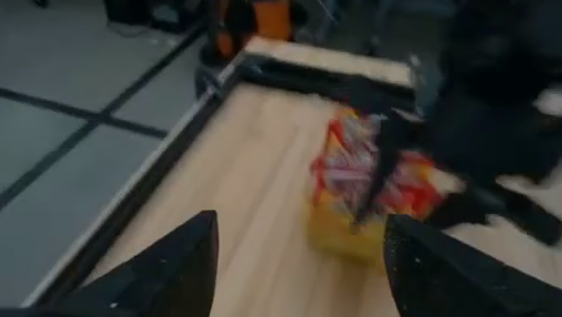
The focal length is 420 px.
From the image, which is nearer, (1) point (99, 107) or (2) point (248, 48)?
(2) point (248, 48)

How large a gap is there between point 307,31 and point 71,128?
1754 mm

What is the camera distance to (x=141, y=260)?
7.6 centimetres

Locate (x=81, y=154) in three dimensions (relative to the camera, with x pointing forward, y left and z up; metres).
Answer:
(1.951, 0.938, 0.018)

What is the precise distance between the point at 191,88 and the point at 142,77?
328mm

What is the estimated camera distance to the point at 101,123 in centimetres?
215.4

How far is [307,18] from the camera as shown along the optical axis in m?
3.142

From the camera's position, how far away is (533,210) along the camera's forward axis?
294 mm

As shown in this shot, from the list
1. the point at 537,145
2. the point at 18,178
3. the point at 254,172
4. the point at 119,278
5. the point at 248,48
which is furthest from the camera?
the point at 18,178

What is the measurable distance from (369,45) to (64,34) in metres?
2.188

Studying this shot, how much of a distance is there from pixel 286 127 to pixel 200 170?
16.7 cm

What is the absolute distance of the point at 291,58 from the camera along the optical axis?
84.0 cm

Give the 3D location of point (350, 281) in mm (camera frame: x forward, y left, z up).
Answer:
(449, -73, -130)

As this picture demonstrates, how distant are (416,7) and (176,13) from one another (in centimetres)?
207.2

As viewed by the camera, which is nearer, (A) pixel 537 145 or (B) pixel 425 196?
(A) pixel 537 145

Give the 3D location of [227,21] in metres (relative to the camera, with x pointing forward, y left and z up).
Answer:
(2.582, 0.330, 0.839)

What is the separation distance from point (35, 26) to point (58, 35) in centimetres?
26.0

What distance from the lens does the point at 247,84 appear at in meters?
0.767

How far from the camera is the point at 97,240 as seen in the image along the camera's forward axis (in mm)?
455

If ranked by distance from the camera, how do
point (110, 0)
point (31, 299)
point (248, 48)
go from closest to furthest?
1. point (31, 299)
2. point (248, 48)
3. point (110, 0)

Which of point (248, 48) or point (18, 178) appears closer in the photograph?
point (248, 48)

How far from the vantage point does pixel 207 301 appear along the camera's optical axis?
9.4 centimetres

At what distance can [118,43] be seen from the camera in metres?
2.910
